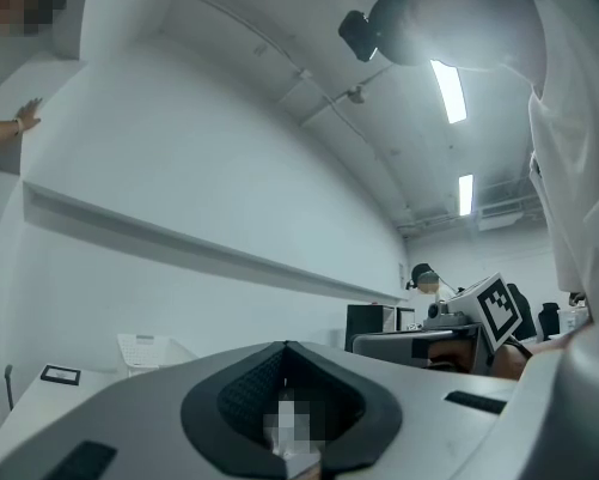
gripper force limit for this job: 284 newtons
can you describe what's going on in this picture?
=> it's a wide, warped view of a white room with long ceiling lights, seen over a pale surface with a dark-rimmed opening in front. someone in white is close by on the right, and another person in a dark cap is further back near a white cube with a black and white marker on it. a hand also reaches in against the wall on the far left.
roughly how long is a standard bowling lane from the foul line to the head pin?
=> it's about 60 feet, or a little over 18 metres.
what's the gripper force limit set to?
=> 284 newtons
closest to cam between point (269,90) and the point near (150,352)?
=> the point near (150,352)
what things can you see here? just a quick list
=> people, ceiling lights, a marker cube, a white plastic container, white walls
